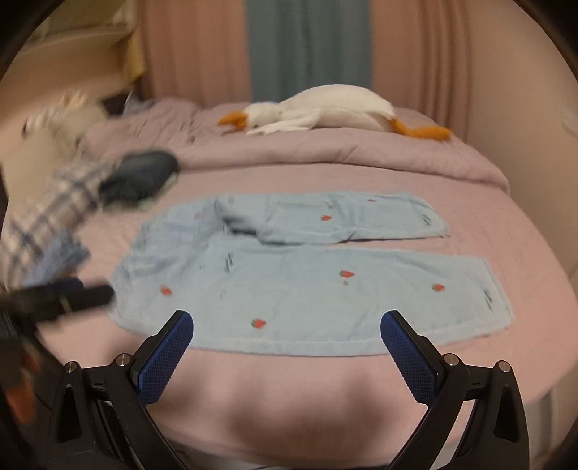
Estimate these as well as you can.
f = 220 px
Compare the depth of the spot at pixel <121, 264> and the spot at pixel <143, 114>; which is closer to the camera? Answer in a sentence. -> I'd say the spot at pixel <121, 264>.
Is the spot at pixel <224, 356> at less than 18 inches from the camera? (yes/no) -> yes
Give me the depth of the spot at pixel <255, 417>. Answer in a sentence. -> It's about 6.0 inches away.
